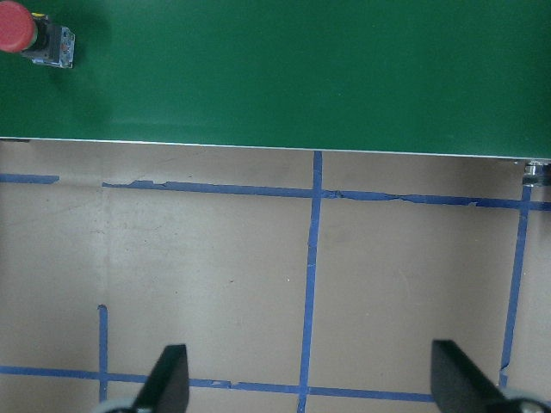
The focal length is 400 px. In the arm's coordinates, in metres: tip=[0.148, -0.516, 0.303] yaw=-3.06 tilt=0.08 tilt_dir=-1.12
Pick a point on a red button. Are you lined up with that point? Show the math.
Red button: pixel (18, 27)
Spot straight below the gripper: (296, 246)
Offset right in the picture ≈ -0.214 m
Offset up in the picture ≈ 0.197 m
Picture right, in the arm's axes = (cos(yaw), sin(yaw)) = (cos(-3.06), sin(-3.06)) = (-0.997, -0.082)
Picture up, in the arm's axes = (-sin(yaw), cos(yaw)) = (0.082, -0.997)
Move = offset right * picture right + offset up * picture up = -0.214 * (-0.997, -0.082) + 0.197 * (0.082, -0.997) = (0.230, -0.179) m
Goal = tip + move = (0.148, -0.516) + (0.230, -0.179) = (0.378, -0.695) m
Length of the move = sqrt(0.230^2 + (-0.179)^2) = 0.291 m
Lined up (within 0.02 m)? 0.291 >= 0.02, so no
